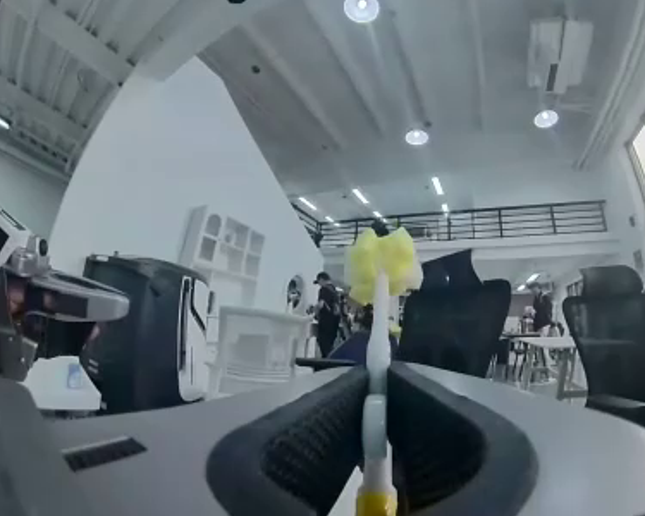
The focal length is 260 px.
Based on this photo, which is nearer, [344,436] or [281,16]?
[344,436]

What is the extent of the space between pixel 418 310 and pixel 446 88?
4.459m

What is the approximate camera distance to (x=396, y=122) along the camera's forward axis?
15.154 ft

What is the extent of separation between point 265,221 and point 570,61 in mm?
5389

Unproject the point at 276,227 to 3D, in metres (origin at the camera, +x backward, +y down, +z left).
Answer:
(-4.015, -0.454, 0.716)

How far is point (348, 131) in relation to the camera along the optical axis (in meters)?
5.072

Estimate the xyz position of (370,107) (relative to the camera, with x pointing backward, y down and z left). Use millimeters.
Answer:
(-4400, -2867, -818)

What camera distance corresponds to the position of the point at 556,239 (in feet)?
12.492

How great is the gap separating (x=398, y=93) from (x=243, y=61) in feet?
9.378

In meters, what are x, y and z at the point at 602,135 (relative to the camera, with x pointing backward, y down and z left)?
(-2.714, -2.285, -5.079)

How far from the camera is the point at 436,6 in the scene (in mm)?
2417

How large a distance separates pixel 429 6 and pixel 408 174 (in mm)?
3656

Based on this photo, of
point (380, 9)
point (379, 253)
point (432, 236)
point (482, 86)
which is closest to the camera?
point (379, 253)

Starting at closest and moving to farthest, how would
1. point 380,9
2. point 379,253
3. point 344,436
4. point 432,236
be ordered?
point 344,436, point 379,253, point 380,9, point 432,236

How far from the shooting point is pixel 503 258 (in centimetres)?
434.6

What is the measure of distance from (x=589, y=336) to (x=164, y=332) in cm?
206.0

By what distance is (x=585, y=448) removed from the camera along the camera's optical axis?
3.3 cm

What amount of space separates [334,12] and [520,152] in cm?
461.1

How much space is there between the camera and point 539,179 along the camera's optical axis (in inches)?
166.43

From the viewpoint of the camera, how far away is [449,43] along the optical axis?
2.865m

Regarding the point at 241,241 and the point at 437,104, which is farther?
the point at 437,104

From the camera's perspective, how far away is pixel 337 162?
590.5 centimetres

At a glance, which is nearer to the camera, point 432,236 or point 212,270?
point 212,270
